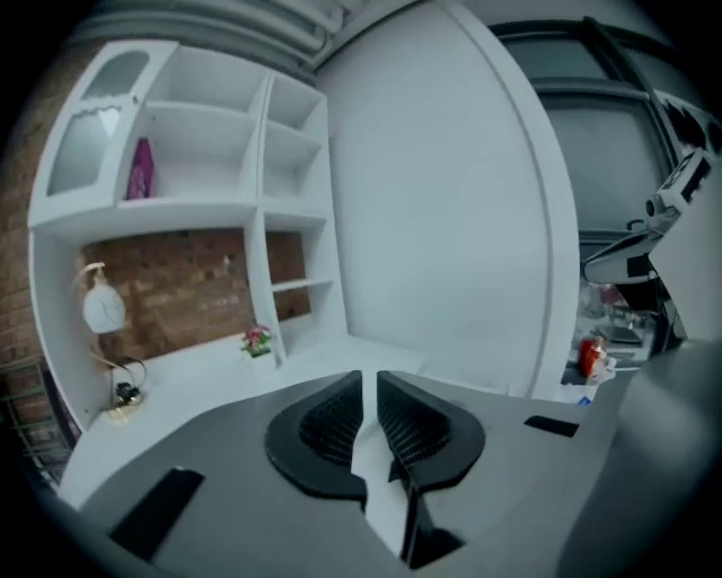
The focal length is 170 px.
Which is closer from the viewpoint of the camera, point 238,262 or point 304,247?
point 238,262

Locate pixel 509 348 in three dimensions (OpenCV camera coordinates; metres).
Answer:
(0.507, 0.207, 0.468)

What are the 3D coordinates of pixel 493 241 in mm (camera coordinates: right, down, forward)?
(414, -152, 456)

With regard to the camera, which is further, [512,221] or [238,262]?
[238,262]

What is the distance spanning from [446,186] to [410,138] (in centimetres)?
26.7

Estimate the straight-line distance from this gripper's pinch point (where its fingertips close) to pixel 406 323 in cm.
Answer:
64.0

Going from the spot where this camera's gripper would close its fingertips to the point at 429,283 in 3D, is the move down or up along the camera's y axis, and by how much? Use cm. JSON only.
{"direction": "up", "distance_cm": 7.2}

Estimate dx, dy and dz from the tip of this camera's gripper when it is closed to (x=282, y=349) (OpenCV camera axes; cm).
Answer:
(-27.0, 14.4, 39.7)

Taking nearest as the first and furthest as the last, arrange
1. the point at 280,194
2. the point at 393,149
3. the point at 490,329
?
1. the point at 490,329
2. the point at 393,149
3. the point at 280,194

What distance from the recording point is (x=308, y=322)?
2.642ft

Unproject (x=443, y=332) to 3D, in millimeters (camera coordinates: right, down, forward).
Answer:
(313, 170, 617)

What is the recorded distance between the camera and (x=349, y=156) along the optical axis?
28.98 inches

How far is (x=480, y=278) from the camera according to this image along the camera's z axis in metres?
0.504

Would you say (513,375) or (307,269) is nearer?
(513,375)

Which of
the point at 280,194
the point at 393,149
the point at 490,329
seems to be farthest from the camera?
the point at 280,194

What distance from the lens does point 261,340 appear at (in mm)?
461

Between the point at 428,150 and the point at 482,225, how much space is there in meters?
0.344

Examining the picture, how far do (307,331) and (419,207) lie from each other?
0.696 meters

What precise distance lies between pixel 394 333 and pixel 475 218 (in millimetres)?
573

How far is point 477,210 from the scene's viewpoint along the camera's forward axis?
18.35 inches

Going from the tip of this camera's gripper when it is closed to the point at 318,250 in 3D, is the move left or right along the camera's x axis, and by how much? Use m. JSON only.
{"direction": "left", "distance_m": 0.199}

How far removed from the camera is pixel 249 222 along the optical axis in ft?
1.654

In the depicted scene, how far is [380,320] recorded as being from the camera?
80.3 cm

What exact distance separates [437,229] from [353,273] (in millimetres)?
452

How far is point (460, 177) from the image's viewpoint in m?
0.471

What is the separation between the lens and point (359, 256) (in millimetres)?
817

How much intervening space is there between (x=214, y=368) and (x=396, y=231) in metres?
0.835
